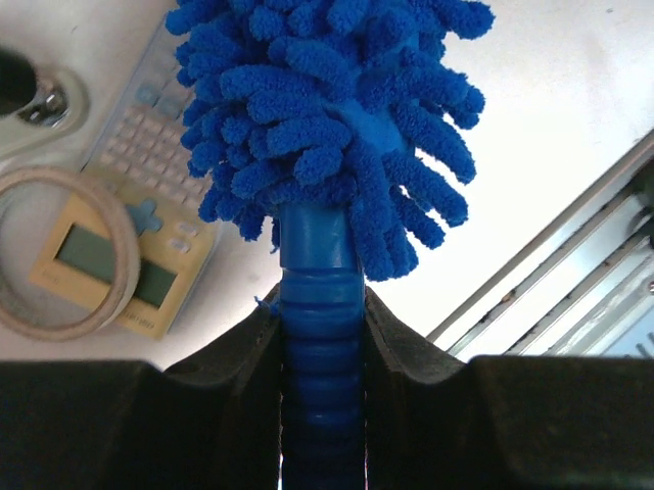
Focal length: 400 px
how much further is the point at <461, 357> than the point at <240, 347> from the cam
Measure in meters. No need to be exact. Format: JSON
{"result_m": 0.17}
What distance is the point at <463, 206> from the camera at in meters? No need to be exact. Format: JSON
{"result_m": 0.11}
what is distance between the point at <240, 347> and the point at <25, 229>
Measure in meters. No need to be exact. Format: JSON
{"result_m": 0.20}
Straight-line distance, the point at <370, 402> to the point at <463, 206> in meters? No need to be exact. Format: JSON
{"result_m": 0.06}
Tell me how far it is between the point at <461, 357> and the point at <271, 300>. Measure in meters. No need to be exact. Format: JSON
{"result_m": 0.18}
